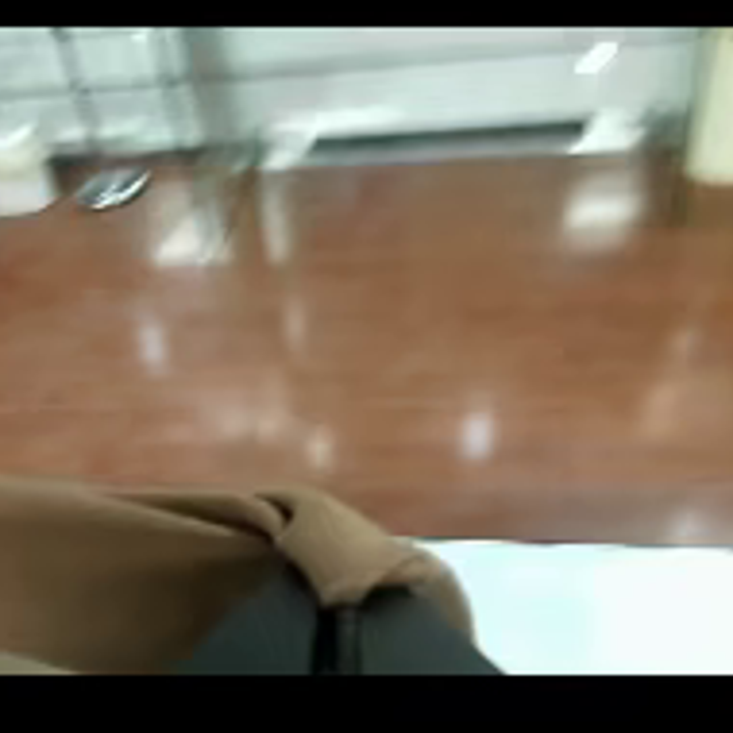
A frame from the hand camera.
what depth is the spot at pixel [59, 476] at
Answer in centimeters.
Answer:
98.5cm, roughly.
Report the depth value at the spot at pixel [225, 464]. Answer in centimeters.
Answer:
I'd say 97.4cm.
The spot at pixel [499, 646] — depth, in centimeters?
Answer:
About 76.6cm from the camera.
Please compute the straight-line distance between the spot at pixel [650, 596] and the spot at pixel [59, 476]. Answer in centimeters.
Answer:
I get 63.5cm.
Given the spot at pixel [650, 596] and the spot at pixel [275, 611], return the one closer to the camera.
Answer:
The spot at pixel [275, 611], it seems.
